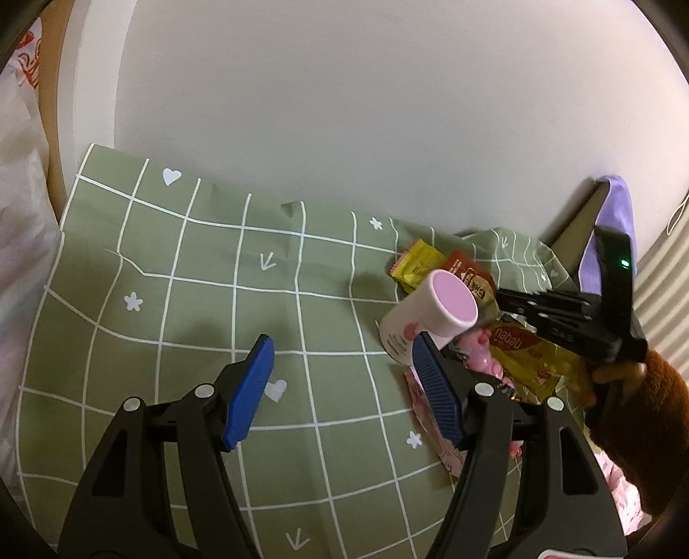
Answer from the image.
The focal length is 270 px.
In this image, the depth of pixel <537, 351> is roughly 0.212 m.
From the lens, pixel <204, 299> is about 0.170 m away.
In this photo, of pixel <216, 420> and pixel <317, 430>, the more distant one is pixel <317, 430>.
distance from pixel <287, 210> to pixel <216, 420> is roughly 0.179 m
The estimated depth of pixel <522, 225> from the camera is 0.320 m.
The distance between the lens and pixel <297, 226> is 0.211 m.
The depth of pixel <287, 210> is 0.214 m.
